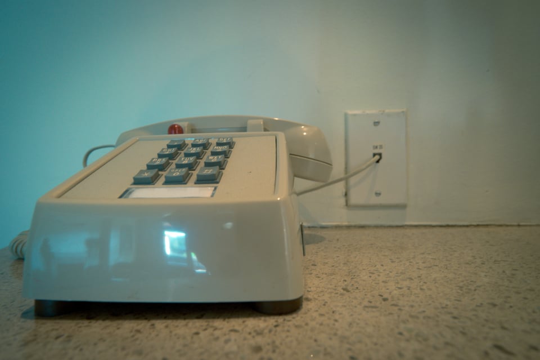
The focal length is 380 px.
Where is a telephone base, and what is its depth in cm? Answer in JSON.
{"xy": [74, 305], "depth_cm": 24.1}
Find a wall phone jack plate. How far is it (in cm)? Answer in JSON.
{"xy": [367, 147], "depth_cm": 47.2}
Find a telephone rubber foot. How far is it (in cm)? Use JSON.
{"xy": [278, 306], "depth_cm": 22.8}
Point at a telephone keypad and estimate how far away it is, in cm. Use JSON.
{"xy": [188, 162], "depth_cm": 28.1}
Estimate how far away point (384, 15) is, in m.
0.46
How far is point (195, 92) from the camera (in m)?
0.49
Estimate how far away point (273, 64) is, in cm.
47.8
